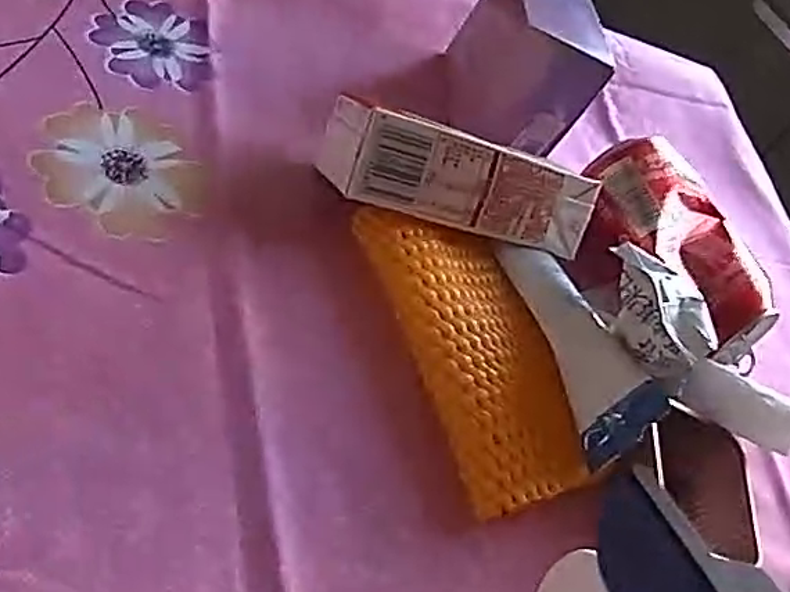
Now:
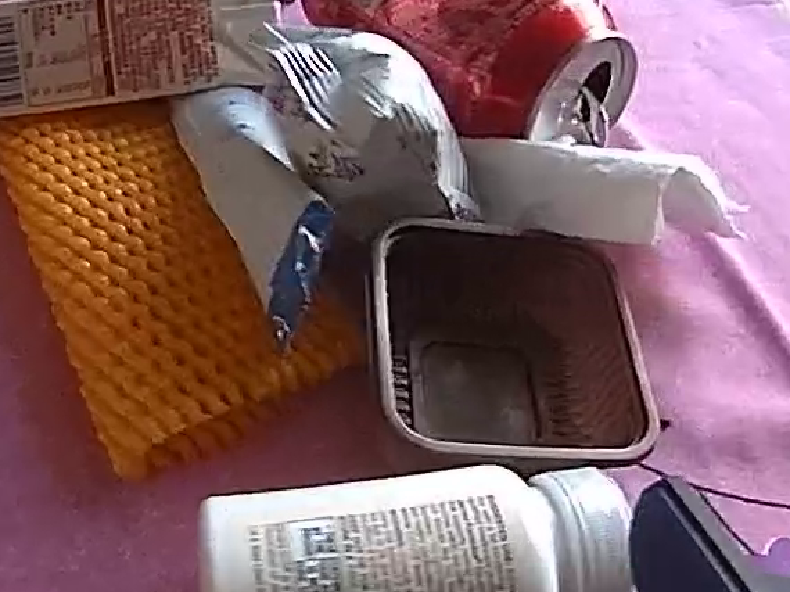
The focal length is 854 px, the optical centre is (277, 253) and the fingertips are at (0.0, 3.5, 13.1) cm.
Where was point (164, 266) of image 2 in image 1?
[518, 378]
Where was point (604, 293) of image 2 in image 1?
[738, 474]
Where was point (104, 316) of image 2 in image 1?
[486, 405]
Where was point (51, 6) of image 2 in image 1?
[462, 145]
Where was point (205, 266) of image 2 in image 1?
[543, 388]
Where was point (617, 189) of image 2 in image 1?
[776, 419]
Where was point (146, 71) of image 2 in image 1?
[502, 220]
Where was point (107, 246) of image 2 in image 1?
[482, 350]
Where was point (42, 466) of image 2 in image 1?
[415, 498]
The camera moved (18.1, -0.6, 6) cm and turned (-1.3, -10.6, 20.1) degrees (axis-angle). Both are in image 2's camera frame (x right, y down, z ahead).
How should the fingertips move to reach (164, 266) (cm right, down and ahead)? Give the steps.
In image 1: (518, 378)
Lens distortion: small
Corrected for the turn = (518, 378) rotated by (1.3, 10.6, -20.1) degrees = (724, 242)
Disparity in x = 724 - 164 = 560 px
Pixels from centre = 724 - 277 = 447 px
Depth = (focal length * move right - pixels from centre * move ahead) / disparity = (854 * 18.1 - 447 * 6) / 560 = (15457.4 - 2682) / 560 = 12775.4 / 560 = 22.8 cm
Right of the camera = (x - centre x) * depth / focal length = (164 - 277) * 22.8 / 854 = -3.0 cm
Down from the camera = (y - centre y) * depth / focal length = (266 - 253) * 22.8 / 854 = 0.3 cm
From the fingertips = (right, down, depth) - fingertips = (-3.0, 0.3, 22.8) - (0.0, 3.5, 13.1) = (-3.0, -3.2, 9.7) cm
Would closing now pinch that exact spot? no
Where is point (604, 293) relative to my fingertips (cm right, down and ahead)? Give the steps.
In image 1: (738, 474)
Lens distortion: too large to triangulate
Depth by eye ~ 20.9 cm
Right of the camera ~ 8.5 cm
Down from the camera ~ 1.0 cm
From the fingertips = (right, down, depth) - fingertips = (8.5, 1.0, 20.9) - (0.0, 3.5, 13.1) = (8.5, -2.5, 7.8) cm
Would closing now pinch that exact spot? no
